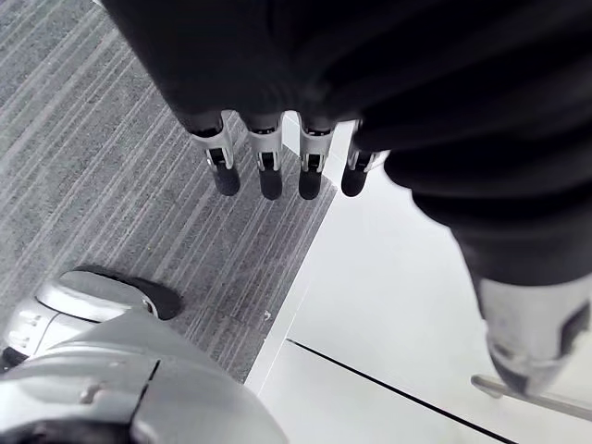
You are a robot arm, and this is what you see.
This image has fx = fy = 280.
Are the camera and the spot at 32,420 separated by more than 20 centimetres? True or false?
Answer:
False
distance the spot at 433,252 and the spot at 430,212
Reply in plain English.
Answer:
About 32.7 centimetres.
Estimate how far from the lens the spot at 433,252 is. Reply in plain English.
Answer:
It's about 37.3 centimetres away.
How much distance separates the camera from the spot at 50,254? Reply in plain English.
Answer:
Around 52.5 centimetres.
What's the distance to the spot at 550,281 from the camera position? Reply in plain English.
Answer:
About 7.6 centimetres from the camera.
